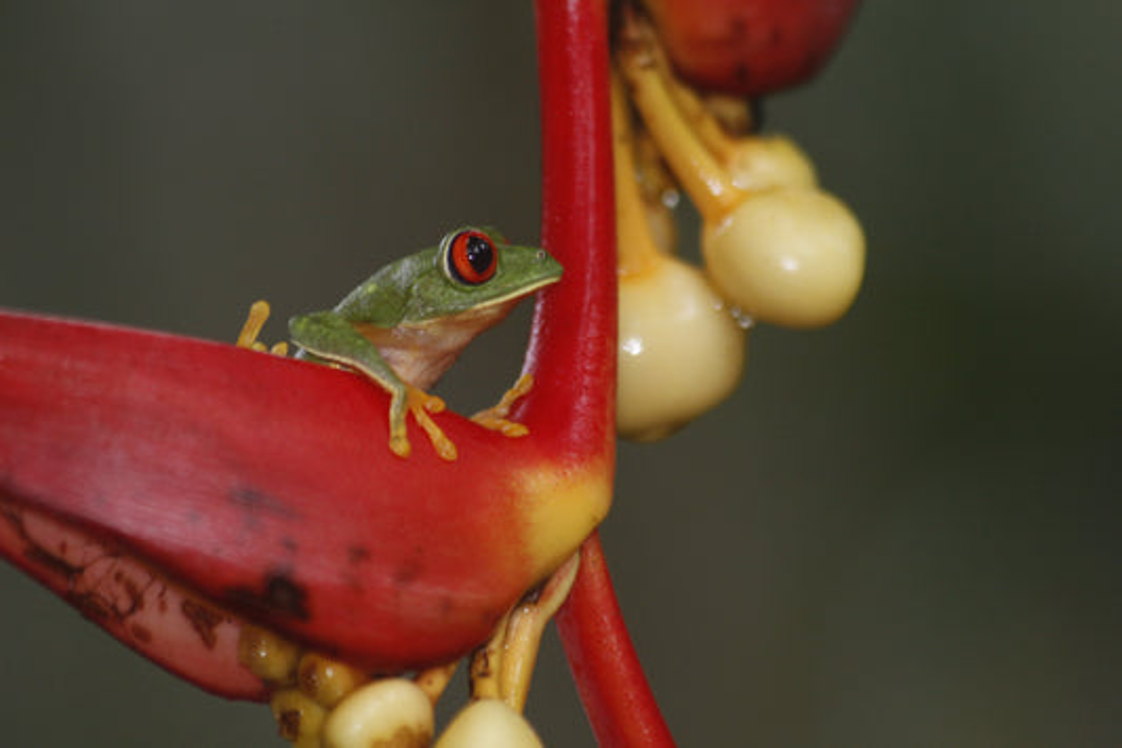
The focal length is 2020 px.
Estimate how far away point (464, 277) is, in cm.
19.4
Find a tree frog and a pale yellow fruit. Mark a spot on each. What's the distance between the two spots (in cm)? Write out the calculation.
Tree frog: at (426, 321), depth: about 19.6 cm
Pale yellow fruit: at (672, 350), depth: about 21.7 cm
Offset across the image: about 2.5 cm
Depth offset = 21.7 - 19.6 = 2.1 cm
Total distance = sqrt(offset across the image^2 + depth offset^2) = sqrt(2.5^2 + 2.1^2) = 3.3 cm
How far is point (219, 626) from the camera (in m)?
0.19
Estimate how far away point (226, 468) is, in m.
0.18
